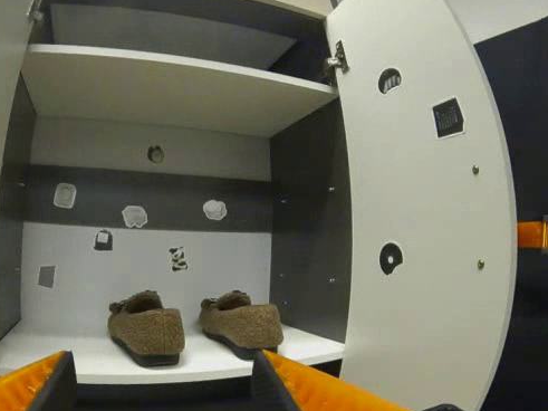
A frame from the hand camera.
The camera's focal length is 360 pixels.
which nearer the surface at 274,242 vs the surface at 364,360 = surface at 364,360
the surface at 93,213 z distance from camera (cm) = 57.2
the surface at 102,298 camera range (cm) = 57.0
